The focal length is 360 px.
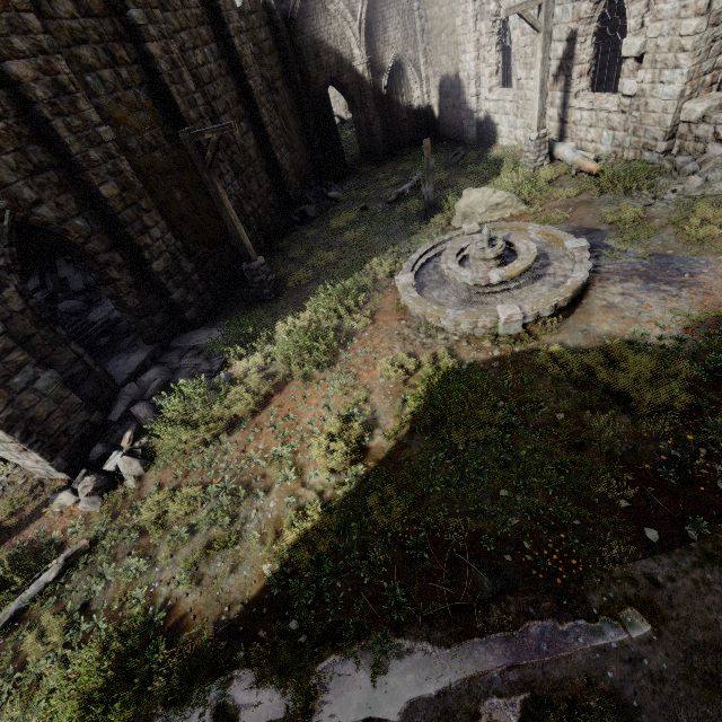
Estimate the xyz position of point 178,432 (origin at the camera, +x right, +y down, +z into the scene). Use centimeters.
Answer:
(-367, 144, 728)

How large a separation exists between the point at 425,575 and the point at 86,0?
1420 cm

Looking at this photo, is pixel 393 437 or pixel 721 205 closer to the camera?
pixel 393 437

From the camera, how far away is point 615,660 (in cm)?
356

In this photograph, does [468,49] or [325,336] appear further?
[468,49]

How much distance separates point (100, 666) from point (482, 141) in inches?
876

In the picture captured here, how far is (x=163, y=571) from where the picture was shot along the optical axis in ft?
18.6

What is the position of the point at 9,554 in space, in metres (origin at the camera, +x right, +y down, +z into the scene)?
(-6.57, 3.62, 6.75)

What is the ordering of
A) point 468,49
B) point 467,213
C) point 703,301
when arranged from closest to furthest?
1. point 703,301
2. point 467,213
3. point 468,49

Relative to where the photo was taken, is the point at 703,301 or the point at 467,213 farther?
the point at 467,213

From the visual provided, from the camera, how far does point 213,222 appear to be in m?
12.6

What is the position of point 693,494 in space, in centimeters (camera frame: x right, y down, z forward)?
(407, 164, 443)

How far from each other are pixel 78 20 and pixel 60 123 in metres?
3.06

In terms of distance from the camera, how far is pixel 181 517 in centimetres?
629

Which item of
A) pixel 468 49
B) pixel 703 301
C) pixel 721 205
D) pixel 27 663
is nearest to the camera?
pixel 27 663

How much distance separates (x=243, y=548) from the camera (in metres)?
5.55

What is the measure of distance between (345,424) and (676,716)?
16.3 ft

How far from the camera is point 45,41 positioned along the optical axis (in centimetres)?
746

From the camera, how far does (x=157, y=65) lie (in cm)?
1014

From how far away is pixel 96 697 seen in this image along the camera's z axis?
461cm

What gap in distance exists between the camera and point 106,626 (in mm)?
5234

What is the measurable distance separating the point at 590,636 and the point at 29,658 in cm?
738

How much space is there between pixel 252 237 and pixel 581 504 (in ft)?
44.4
